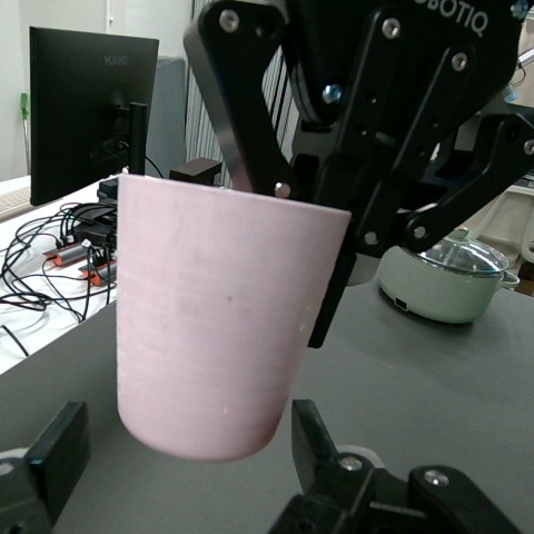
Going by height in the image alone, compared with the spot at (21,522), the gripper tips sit higher.
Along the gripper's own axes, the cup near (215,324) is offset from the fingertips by 1.0cm right, 5.2cm up and 4.1cm back.
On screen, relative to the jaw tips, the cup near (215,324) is higher.
